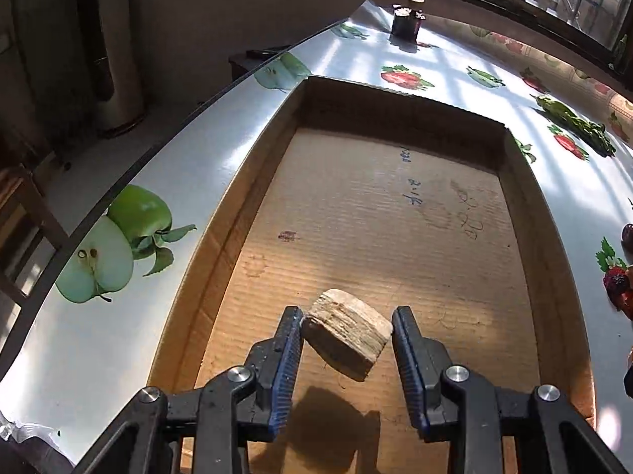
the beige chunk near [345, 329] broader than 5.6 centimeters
no
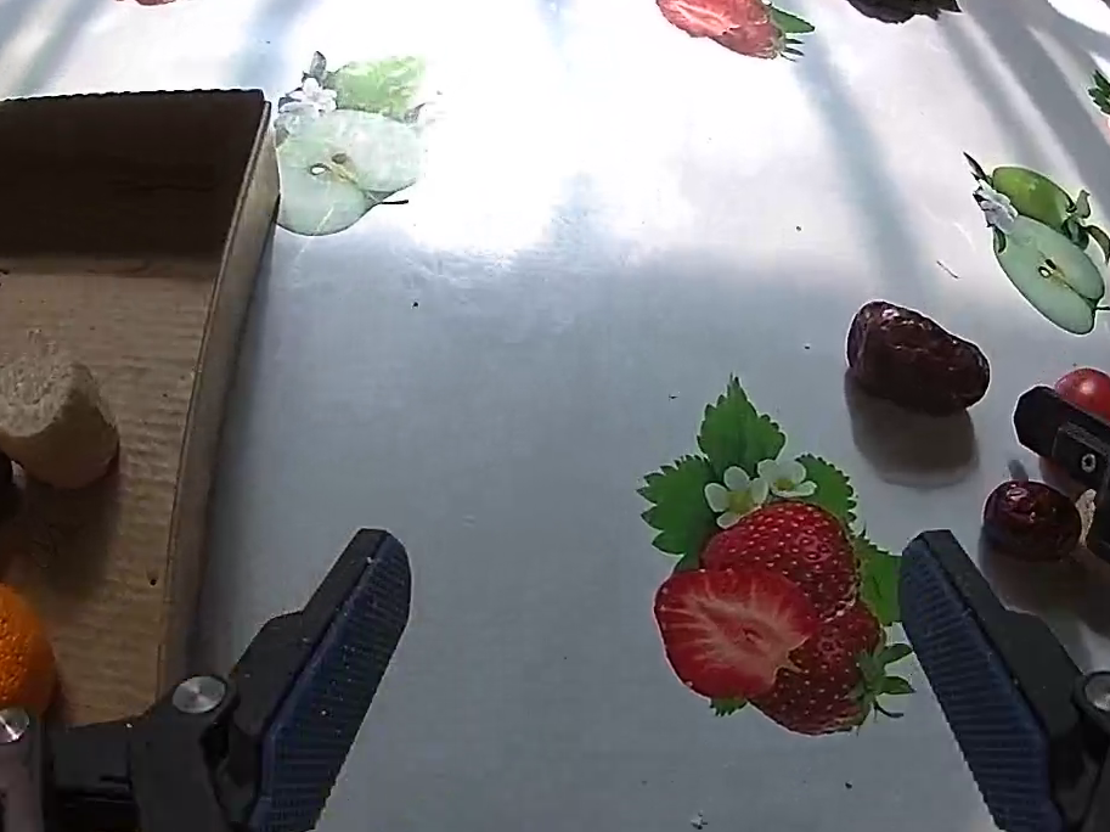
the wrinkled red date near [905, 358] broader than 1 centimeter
yes
